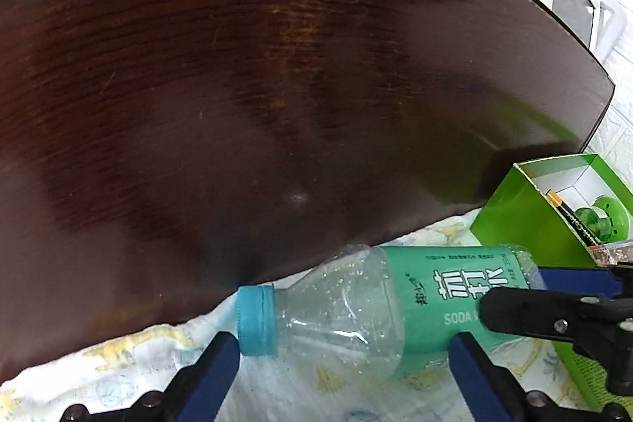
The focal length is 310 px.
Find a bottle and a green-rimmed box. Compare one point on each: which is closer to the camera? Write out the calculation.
Bottle: at (380, 314), depth ≈ 11.2 cm
Green-rimmed box: at (516, 217), depth ≈ 18.3 cm
Compare the depths: 11.2 < 18.3
Closer: bottle
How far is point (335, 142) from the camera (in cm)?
9.4
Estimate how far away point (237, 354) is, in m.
0.10
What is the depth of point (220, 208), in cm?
8.8
